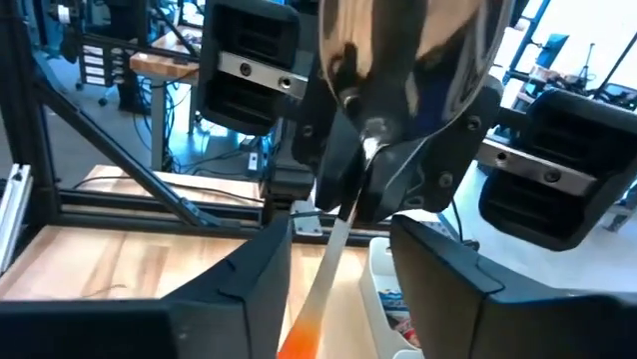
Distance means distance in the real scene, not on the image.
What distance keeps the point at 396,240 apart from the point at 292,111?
87 millimetres

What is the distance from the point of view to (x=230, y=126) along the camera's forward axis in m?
0.16

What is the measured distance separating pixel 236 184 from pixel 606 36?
441.9 cm

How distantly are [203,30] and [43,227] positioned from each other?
51.9 cm

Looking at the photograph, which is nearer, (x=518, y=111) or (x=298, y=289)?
(x=518, y=111)

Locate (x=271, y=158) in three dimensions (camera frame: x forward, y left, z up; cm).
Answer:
(51.5, 7.5, 3.3)

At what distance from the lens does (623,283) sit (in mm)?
2292

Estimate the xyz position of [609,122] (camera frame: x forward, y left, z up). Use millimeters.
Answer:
(125, -112, 22)

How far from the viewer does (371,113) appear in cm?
9.2

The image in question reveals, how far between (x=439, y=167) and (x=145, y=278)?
0.46 metres

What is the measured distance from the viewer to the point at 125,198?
22.23 inches

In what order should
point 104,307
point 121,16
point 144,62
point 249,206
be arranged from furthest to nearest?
point 121,16
point 144,62
point 249,206
point 104,307

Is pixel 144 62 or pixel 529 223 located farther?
pixel 144 62

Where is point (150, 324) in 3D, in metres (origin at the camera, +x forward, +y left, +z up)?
(0.034, 0.018, -0.015)

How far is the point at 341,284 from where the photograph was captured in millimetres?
537

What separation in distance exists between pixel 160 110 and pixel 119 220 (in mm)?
1104

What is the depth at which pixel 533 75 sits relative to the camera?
11.979ft

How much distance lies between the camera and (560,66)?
11.950 feet

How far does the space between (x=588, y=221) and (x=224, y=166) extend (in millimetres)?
2117

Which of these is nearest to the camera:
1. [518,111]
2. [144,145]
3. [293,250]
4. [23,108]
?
[518,111]

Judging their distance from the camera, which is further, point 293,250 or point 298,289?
point 293,250

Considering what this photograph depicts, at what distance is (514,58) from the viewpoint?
12.439ft

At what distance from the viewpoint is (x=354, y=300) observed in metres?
0.51
